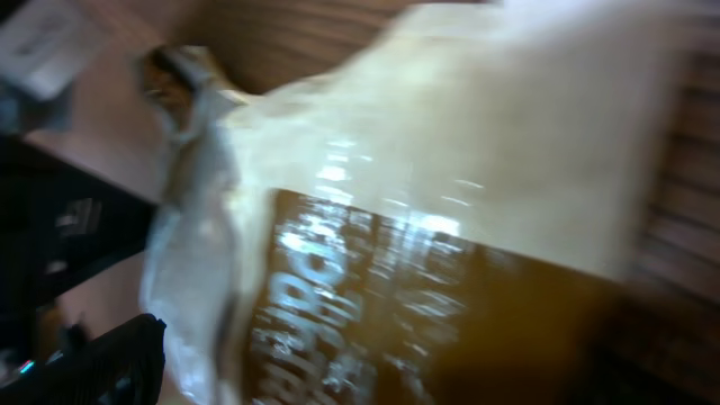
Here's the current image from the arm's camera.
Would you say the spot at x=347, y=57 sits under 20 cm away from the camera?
Yes
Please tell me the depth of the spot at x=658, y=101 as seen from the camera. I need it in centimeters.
8 cm
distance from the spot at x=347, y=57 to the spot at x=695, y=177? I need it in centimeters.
11 cm
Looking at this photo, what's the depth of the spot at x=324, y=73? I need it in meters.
0.14 m
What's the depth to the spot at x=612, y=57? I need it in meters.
0.08 m
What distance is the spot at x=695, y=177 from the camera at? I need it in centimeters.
8 cm
